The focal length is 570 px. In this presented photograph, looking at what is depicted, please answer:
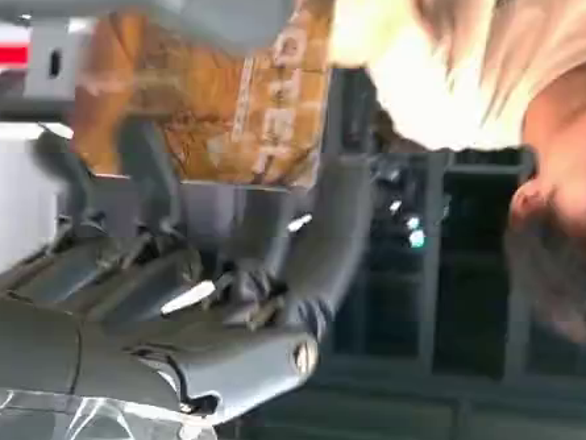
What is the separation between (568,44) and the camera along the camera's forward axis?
630 mm

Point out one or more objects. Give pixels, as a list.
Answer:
- orange-brown printed card [223,103]

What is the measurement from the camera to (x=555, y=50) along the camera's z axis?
63.1cm

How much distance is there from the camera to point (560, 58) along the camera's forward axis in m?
0.631

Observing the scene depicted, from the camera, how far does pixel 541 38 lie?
0.633 metres
